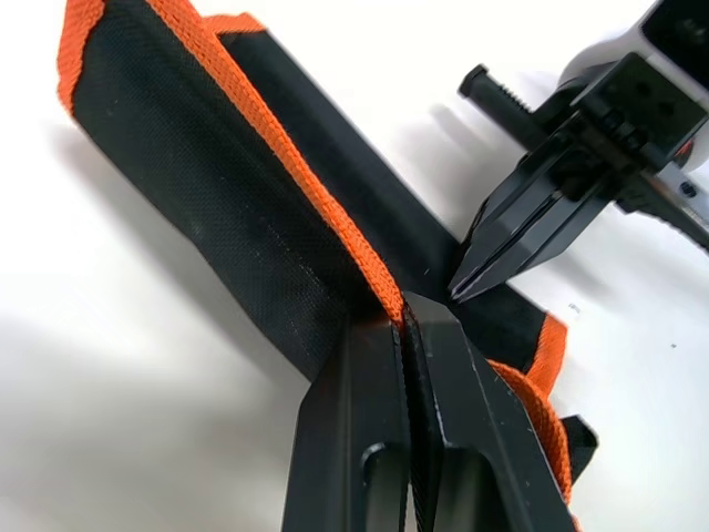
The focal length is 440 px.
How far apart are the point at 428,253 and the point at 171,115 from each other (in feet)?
0.33

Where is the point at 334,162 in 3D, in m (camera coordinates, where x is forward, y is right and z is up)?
(0.162, -0.008, 0.038)

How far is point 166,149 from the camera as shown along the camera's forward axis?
110mm

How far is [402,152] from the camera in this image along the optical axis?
0.19 metres

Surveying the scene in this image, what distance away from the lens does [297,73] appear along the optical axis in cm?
16.6

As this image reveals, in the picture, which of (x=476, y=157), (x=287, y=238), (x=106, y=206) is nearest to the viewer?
(x=287, y=238)

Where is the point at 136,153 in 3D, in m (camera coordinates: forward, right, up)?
(0.115, -0.058, 0.030)

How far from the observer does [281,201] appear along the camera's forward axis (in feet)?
0.34

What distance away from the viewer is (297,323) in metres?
0.11

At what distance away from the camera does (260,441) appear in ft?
0.39

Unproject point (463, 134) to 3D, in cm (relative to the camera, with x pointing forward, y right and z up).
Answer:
(21.0, 5.2, 6.3)

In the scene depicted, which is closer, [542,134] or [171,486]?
[171,486]

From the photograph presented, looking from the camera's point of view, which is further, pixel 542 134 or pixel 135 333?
pixel 542 134

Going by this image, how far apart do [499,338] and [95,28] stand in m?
0.15

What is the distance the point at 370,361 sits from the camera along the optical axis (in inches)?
2.68

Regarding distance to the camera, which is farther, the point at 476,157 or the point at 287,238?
the point at 476,157

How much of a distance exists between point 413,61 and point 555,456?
0.19m

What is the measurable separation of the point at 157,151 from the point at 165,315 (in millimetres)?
45

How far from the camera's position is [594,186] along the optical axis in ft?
0.53

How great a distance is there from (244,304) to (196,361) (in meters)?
0.02

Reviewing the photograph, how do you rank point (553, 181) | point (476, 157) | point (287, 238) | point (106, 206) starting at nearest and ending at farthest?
point (287, 238) → point (106, 206) → point (553, 181) → point (476, 157)

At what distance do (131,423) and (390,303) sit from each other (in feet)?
0.26

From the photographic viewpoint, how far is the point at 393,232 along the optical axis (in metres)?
0.17
